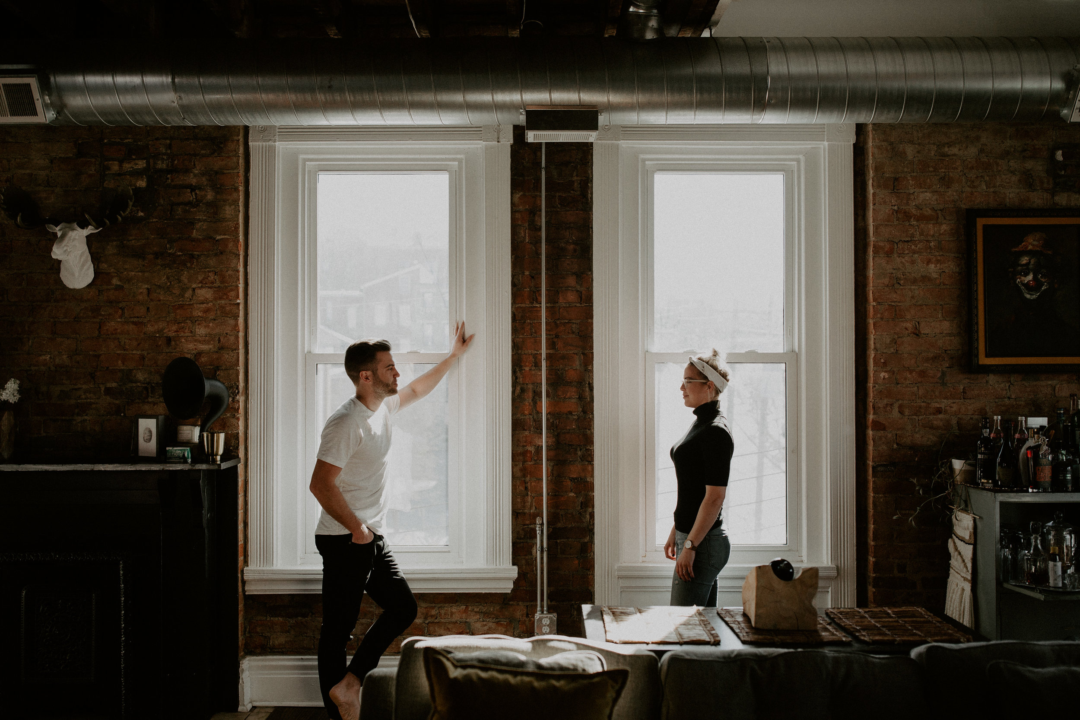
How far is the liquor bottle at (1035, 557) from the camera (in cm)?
304.1
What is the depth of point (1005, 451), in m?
3.180
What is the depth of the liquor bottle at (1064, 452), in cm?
312.7
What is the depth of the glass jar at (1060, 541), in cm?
303.5
